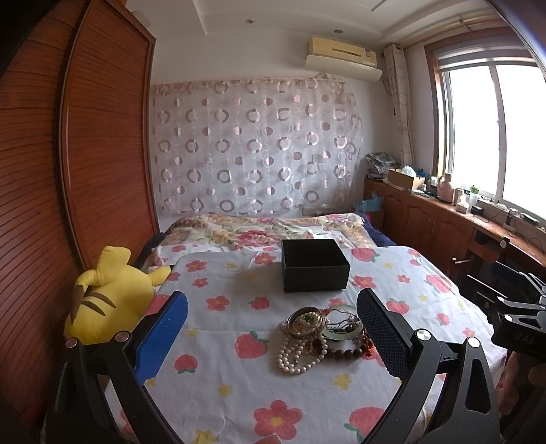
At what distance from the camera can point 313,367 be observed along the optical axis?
23.8 centimetres

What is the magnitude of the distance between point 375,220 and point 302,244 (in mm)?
1729

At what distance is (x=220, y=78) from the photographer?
169.9 centimetres

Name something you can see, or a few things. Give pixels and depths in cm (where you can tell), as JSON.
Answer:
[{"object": "pale green bangle", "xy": [343, 328]}, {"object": "yellow plush toy", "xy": [109, 297], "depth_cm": 46.4}, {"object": "silver bangle", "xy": [304, 323]}, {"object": "bed", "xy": [239, 376], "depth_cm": 22.6}, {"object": "open black box", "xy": [314, 265]}, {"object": "wooden wardrobe", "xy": [85, 154]}]

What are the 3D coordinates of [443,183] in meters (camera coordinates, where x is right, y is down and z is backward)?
(1.447, -0.412, -1.304)

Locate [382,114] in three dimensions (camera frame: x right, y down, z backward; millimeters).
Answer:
(1319, -1408, -1981)

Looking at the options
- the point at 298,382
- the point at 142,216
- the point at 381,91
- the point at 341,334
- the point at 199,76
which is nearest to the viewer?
the point at 298,382

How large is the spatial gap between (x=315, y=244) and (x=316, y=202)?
1893 mm

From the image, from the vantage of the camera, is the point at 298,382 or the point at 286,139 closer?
the point at 298,382

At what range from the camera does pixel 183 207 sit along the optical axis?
2.156 meters

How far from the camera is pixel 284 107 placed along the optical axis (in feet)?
6.191

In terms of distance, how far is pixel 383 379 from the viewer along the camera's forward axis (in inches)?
7.92

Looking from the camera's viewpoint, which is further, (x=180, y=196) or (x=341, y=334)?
(x=180, y=196)

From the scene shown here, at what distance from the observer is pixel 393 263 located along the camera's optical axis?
478 millimetres

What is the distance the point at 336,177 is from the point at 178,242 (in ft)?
5.870

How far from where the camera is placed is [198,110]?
5.887ft

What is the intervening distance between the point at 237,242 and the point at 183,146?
139.6 cm

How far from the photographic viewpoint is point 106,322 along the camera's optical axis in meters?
0.382
